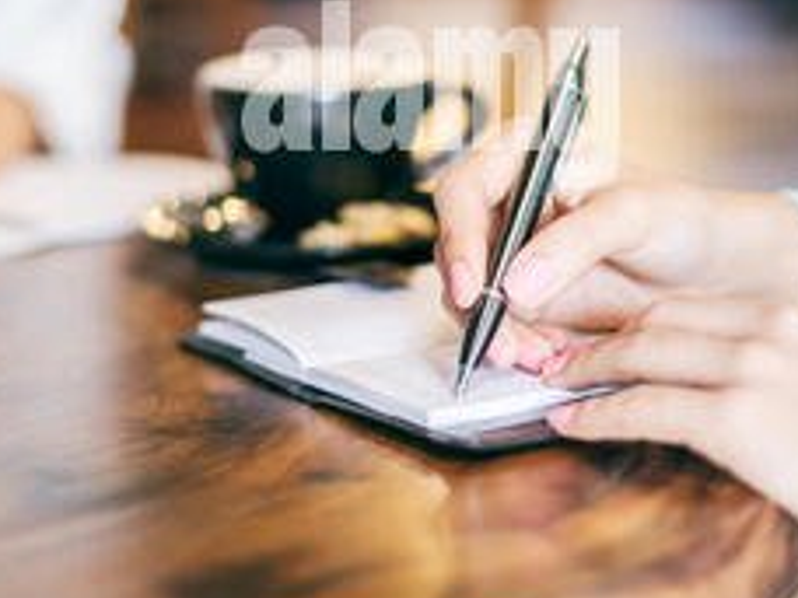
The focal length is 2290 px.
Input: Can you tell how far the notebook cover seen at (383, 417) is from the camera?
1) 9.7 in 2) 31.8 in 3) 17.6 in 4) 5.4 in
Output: 2
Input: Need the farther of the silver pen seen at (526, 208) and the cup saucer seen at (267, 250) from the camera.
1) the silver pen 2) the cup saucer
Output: 2
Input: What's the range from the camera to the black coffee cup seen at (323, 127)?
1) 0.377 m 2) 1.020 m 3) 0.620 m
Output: 2
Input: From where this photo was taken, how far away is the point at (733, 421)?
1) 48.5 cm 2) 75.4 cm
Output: 2
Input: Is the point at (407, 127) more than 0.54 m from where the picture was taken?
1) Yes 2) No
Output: 1
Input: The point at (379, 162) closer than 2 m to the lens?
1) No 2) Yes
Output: 2
